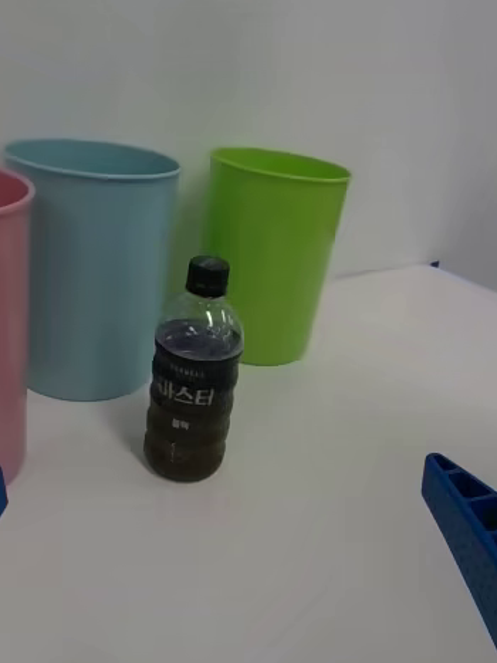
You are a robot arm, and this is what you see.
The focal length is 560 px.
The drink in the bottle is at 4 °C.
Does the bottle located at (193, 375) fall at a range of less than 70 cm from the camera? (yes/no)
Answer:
yes
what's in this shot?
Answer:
A dark drink bottle with a black cap stands on a white surface in front of pink, blue and green bins, with blue gripper fingers at the edges.
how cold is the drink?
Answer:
The drink is at 4 °C.
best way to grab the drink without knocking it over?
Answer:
grip gently around the middle, keep upright
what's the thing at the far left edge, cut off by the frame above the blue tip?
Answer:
a pink bin
